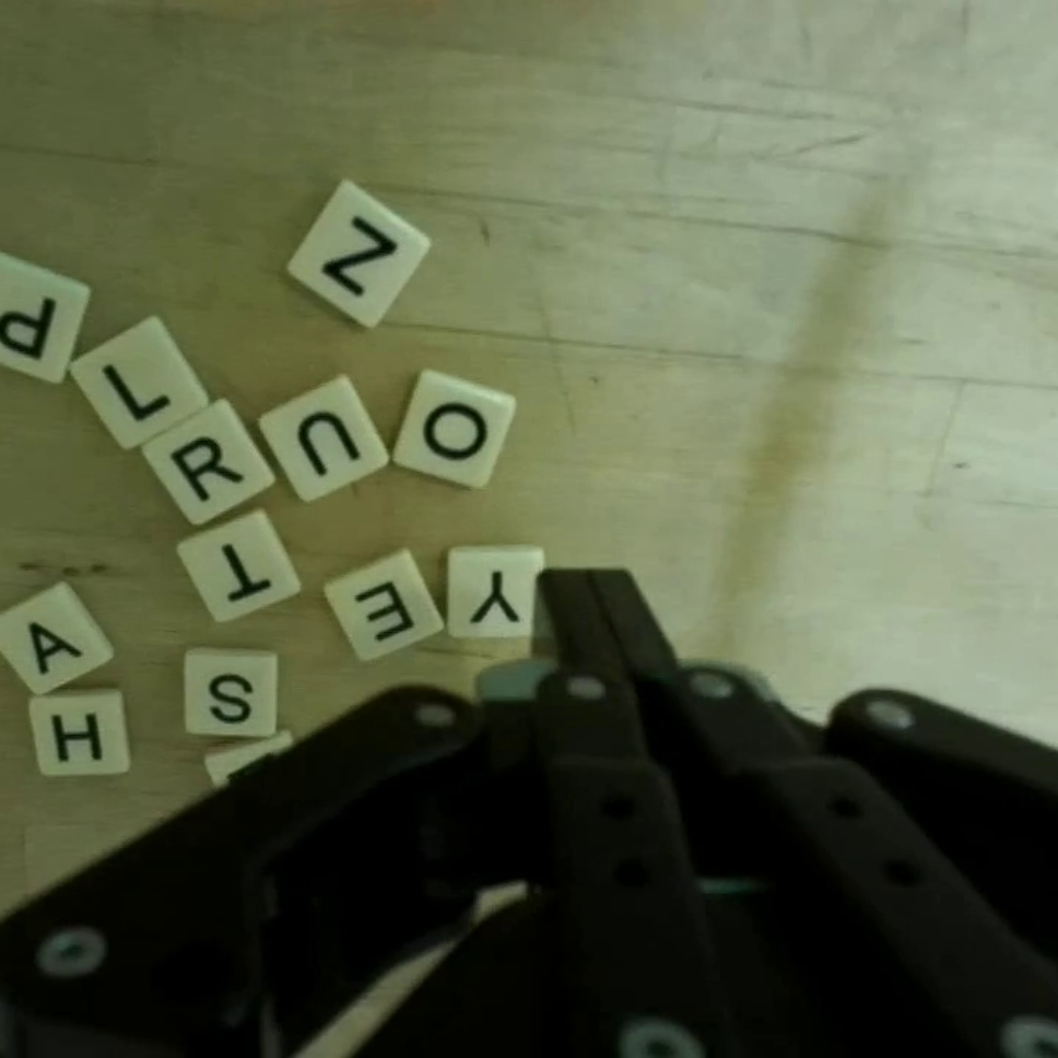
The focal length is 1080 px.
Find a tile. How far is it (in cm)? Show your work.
Location: (359, 254)
Endpoints: (327, 300), (389, 209)
Apparent span = √((389 - 327)² + (300 - 209)²) = 110 px
Physical span ≈ 1.9 cm
Distance from the camera = focal length × physical span / apparent span = 1080 × 1.9 / 110 = 18.7 cm
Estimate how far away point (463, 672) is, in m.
0.224
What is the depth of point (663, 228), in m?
0.190
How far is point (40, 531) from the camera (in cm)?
21.0
